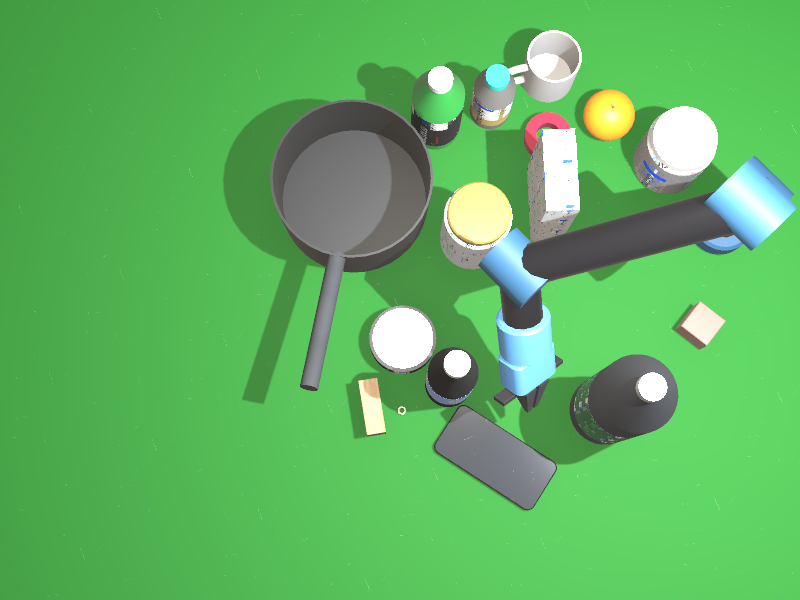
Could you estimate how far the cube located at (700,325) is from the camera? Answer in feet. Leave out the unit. 5.3
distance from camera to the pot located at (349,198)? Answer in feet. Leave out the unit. 5.5
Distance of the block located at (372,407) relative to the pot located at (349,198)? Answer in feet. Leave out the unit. 0.9
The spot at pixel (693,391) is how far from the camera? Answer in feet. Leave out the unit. 5.4
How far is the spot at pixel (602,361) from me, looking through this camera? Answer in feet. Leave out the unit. 5.4
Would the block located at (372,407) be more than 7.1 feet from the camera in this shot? no
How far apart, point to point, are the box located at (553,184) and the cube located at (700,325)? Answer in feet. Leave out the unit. 0.9
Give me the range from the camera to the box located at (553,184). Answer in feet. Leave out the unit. 4.9
